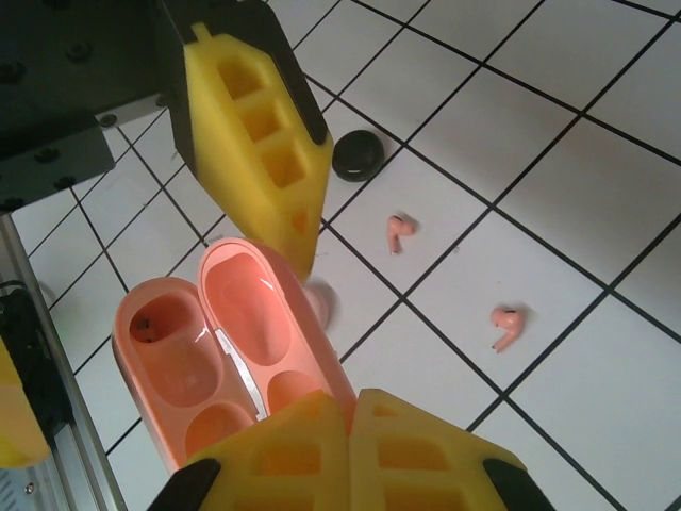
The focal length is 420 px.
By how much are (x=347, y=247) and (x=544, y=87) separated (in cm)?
21.0

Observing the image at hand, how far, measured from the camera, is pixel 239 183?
0.107m

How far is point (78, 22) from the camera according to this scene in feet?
0.313

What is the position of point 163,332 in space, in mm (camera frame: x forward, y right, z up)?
(108, -46, -19)

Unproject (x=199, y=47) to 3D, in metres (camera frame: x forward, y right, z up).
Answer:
(0.097, -0.033, 0.050)

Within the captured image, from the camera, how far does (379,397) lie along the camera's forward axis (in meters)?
0.085

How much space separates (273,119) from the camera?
4.20 inches

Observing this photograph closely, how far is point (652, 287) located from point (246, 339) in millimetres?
283

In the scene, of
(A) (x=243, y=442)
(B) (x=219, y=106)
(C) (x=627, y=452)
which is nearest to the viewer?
(A) (x=243, y=442)

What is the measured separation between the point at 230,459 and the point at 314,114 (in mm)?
83

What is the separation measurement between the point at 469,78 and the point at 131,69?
0.335m

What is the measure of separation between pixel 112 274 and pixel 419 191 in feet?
1.145

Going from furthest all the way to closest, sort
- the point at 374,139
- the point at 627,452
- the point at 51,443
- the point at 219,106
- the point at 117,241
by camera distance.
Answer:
the point at 117,241, the point at 51,443, the point at 374,139, the point at 627,452, the point at 219,106

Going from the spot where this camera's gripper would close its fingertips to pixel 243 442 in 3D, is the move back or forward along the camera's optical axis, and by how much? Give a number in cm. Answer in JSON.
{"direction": "back", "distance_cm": 2.4}

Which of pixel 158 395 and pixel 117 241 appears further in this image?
pixel 117 241

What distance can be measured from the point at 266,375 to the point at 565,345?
25.0 centimetres

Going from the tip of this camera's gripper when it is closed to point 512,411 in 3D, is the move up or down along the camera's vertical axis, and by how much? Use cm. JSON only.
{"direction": "down", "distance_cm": 6.6}

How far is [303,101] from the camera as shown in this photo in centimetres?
10.9

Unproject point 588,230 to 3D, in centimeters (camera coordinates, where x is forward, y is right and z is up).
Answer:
(29.6, 17.7, 2.1)

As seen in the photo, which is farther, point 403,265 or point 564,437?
point 403,265

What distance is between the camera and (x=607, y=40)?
1.105 ft

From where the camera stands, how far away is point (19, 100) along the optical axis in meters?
0.099

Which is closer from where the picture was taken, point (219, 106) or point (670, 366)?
point (219, 106)

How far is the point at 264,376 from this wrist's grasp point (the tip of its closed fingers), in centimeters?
2.1

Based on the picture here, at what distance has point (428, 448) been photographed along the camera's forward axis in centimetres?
7.0

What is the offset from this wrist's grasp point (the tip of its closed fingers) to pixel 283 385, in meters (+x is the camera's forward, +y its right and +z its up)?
(0.001, -0.015, 0.006)

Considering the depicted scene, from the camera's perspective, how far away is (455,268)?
12.73 inches
